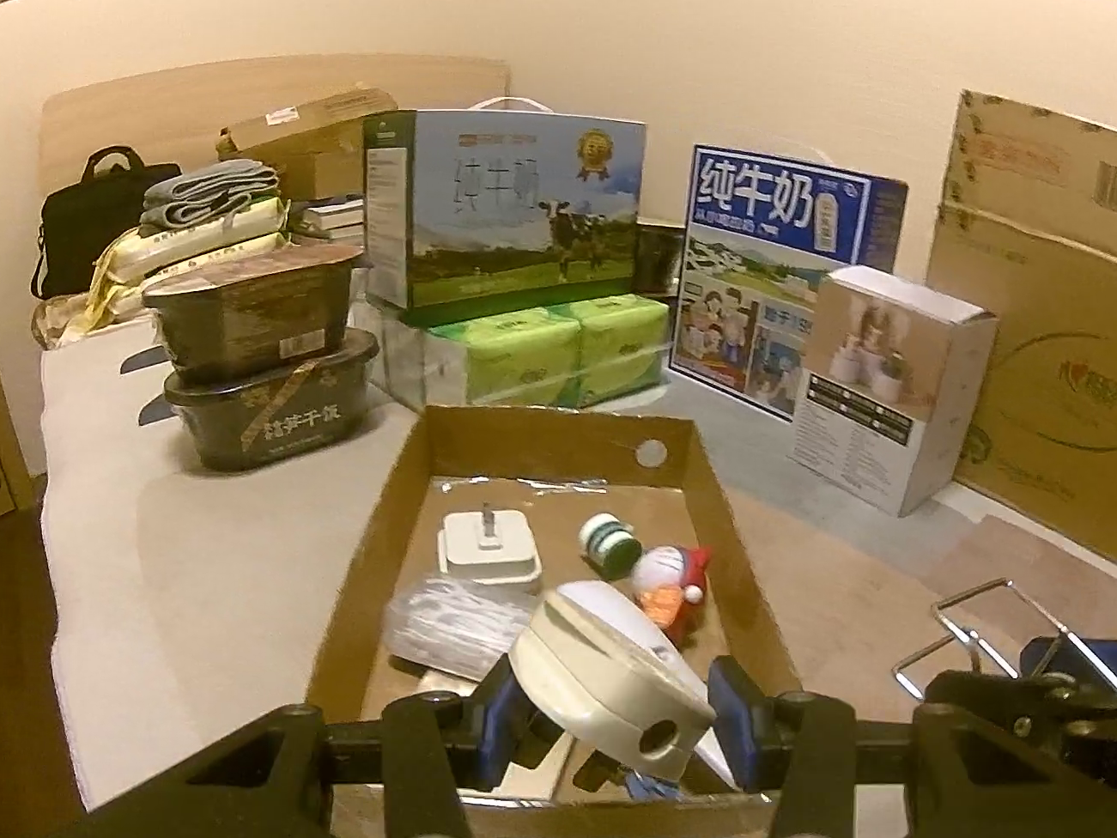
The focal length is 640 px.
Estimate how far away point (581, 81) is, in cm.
146.4
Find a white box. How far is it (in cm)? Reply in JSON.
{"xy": [888, 390], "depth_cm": 49.6}
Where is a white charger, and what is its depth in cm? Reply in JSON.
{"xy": [488, 549], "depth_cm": 38.8}
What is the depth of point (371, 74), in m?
1.272
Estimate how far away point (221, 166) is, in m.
0.876
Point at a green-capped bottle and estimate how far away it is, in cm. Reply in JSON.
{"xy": [609, 549], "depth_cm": 40.9}
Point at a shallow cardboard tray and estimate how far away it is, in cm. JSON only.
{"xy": [381, 536], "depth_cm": 35.9}
